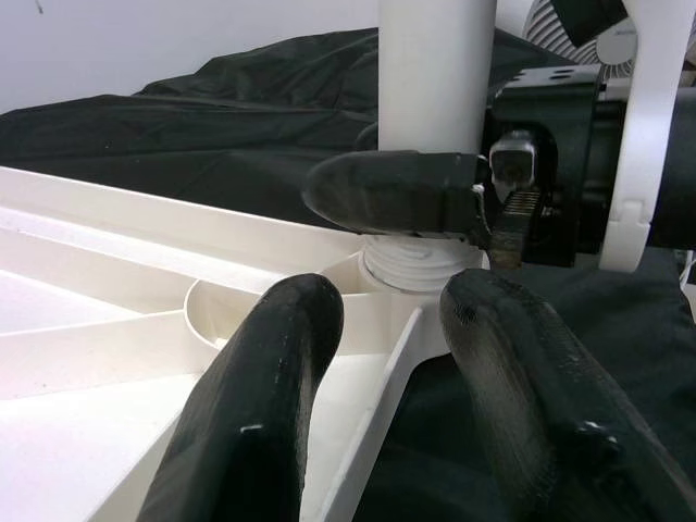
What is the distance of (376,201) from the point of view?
140 millimetres

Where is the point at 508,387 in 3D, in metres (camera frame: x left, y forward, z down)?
(-0.023, 0.067, 0.019)

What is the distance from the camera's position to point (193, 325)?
0.176m

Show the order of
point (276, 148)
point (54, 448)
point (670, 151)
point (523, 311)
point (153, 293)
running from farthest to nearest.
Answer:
point (276, 148), point (153, 293), point (54, 448), point (670, 151), point (523, 311)

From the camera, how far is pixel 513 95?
0.403ft

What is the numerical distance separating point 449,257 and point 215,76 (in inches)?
22.33

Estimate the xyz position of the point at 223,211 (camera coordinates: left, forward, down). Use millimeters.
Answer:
(67, 229, -25)

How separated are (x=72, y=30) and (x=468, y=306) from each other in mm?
596

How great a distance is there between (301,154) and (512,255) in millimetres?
291

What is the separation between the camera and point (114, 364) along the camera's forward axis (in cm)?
17.9

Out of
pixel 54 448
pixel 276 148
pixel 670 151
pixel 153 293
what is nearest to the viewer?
pixel 670 151

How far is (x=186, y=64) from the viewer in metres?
0.639

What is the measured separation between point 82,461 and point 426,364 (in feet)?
0.432

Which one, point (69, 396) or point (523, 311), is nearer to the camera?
point (523, 311)

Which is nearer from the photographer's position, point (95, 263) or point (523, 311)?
point (523, 311)

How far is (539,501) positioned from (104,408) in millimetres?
167

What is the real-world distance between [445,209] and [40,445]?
16.5 cm

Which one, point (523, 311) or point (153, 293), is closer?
point (523, 311)

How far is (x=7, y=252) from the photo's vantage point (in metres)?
0.244

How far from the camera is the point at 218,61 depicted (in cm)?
65.8

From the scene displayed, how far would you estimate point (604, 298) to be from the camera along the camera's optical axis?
0.223 meters

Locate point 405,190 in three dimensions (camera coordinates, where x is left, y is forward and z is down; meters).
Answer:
(-0.016, 0.132, -0.020)

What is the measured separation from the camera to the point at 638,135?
107 millimetres
